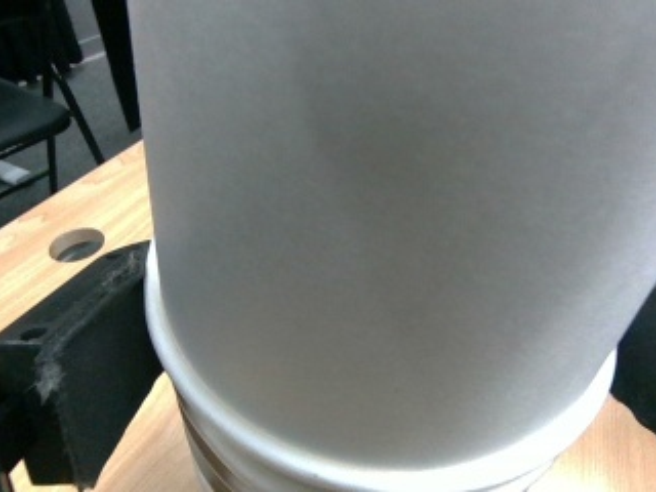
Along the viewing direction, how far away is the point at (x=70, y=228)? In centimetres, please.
The point at (x=70, y=228) sits 45.3 centimetres from the camera.
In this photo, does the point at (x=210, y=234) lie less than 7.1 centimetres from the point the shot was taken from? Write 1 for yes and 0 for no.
1
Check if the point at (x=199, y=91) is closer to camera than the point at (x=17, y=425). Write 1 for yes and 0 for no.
1
